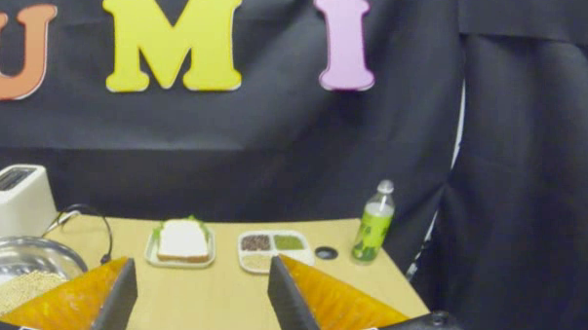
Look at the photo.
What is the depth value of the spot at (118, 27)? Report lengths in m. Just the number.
0.678
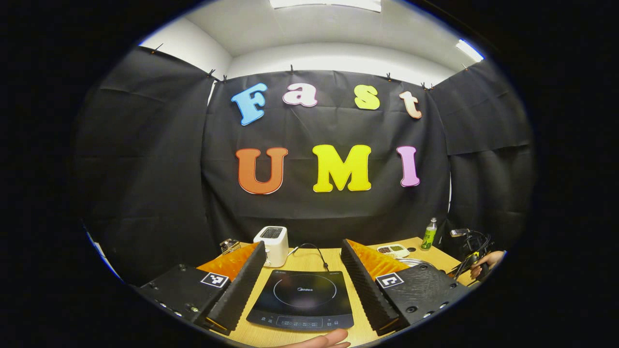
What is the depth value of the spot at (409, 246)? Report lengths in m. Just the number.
0.654
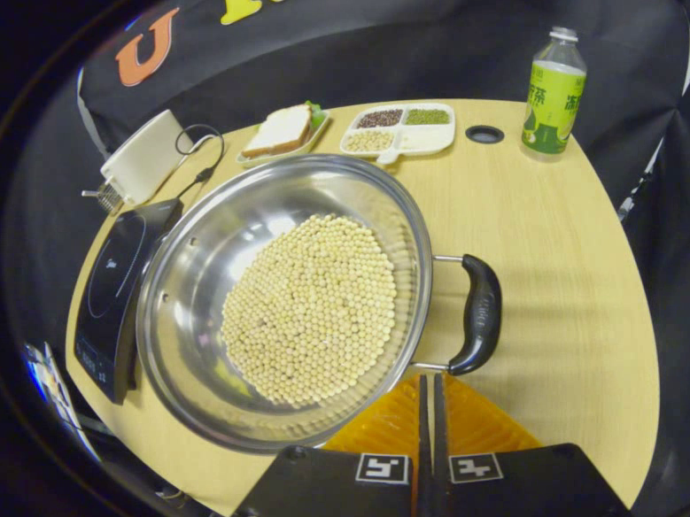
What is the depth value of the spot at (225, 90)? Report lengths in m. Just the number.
0.600
